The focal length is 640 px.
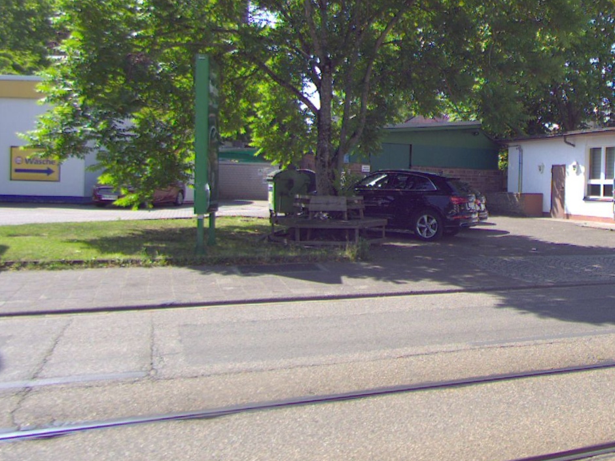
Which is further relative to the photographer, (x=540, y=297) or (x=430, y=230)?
(x=430, y=230)

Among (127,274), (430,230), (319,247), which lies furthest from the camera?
(430,230)

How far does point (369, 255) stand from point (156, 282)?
3759 millimetres

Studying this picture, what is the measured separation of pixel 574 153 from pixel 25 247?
18830 mm

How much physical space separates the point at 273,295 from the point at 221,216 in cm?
883

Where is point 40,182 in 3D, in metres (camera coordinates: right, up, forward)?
(-9.55, 1.77, 26.15)

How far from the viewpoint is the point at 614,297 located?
7.73 meters

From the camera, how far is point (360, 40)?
1343 centimetres

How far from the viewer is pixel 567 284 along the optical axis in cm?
902

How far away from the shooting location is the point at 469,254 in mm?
11721

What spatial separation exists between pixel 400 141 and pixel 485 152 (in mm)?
4202

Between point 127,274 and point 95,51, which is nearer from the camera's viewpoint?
point 127,274

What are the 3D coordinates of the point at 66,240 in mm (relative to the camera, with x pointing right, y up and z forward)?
(-3802, -134, 11502)

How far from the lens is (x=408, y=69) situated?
684 inches

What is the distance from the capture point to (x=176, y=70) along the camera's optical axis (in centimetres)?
1455

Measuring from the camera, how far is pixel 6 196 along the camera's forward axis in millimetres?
26091

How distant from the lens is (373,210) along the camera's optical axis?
45.0 ft

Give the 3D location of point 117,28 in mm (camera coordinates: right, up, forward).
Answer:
(-3511, 3695, 12989)

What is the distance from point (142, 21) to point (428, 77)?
6677 mm

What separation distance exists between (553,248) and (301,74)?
247 inches

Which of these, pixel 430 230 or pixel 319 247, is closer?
pixel 319 247

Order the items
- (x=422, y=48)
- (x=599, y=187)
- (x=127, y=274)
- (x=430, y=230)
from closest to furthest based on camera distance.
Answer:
(x=127, y=274)
(x=422, y=48)
(x=430, y=230)
(x=599, y=187)

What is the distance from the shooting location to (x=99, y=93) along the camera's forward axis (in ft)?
40.9
